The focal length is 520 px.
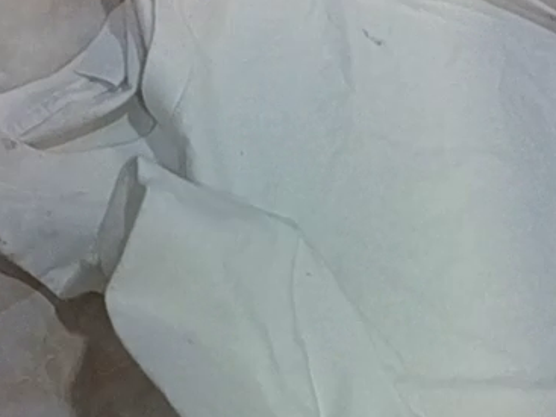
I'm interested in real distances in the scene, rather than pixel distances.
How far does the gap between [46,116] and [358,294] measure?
0.576 feet

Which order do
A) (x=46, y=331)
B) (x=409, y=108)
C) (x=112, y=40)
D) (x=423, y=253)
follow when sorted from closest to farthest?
(x=46, y=331) → (x=112, y=40) → (x=423, y=253) → (x=409, y=108)

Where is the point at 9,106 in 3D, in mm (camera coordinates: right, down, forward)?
(-129, -50, 223)

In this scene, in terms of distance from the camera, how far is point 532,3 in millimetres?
425

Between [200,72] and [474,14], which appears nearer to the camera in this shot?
[200,72]

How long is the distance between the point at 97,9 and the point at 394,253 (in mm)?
214

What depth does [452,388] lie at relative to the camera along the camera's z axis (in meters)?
0.25

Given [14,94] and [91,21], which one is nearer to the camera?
[14,94]

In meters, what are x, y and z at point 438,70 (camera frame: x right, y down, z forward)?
(0.111, -0.099, 0.343)

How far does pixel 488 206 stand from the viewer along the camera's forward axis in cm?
31.1

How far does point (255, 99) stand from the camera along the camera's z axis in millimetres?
277

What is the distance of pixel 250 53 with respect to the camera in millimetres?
288

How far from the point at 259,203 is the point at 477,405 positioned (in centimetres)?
16.2

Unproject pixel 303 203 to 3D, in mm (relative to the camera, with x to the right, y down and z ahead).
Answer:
(13, -2, 262)

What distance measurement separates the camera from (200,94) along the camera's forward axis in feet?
0.82

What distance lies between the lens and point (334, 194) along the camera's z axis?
0.27m

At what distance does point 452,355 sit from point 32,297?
0.21 meters

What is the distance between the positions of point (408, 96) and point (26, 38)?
231mm

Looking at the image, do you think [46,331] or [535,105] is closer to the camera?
[46,331]

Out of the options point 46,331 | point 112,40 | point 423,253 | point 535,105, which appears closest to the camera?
point 46,331

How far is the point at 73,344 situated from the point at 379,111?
0.21m

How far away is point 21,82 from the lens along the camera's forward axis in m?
0.23

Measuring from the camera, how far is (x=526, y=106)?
0.37 m
